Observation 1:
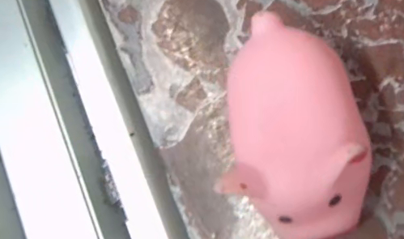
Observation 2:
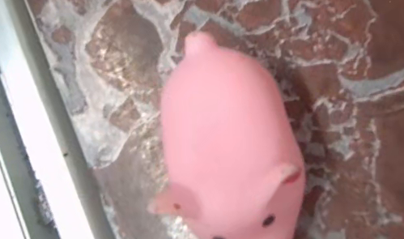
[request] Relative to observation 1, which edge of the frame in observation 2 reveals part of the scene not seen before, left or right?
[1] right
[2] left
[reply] 1
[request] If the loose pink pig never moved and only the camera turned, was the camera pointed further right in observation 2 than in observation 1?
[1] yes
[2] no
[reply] 1
